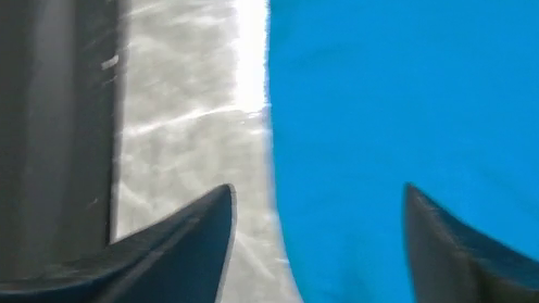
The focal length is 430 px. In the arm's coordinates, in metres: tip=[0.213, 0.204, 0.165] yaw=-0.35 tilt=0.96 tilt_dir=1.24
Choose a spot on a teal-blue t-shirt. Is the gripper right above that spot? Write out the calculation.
Teal-blue t-shirt: at (471, 37)
Spot straight below the gripper: (334, 189)
Offset right in the image ≈ 0.097 m
Offset up in the image ≈ 0.108 m
Image right, in the arm's axes = (cos(yaw), sin(yaw)) = (cos(-0.35), sin(-0.35)) = (0.939, -0.343)
Image up, in the arm's axes = (-sin(yaw), cos(yaw)) = (0.343, 0.939)
Move = offset right × image right + offset up × image up = 0.097 × (0.939, -0.343) + 0.108 × (0.343, 0.939) = (0.128, 0.068) m
Target = tip + move = (0.213, 0.204) + (0.128, 0.068) = (0.341, 0.272) m
Distance to move = √(0.128² + 0.068²) = 0.145 m
Lined up (within 0.02 m)? 0.145 ≥ 0.02, so no
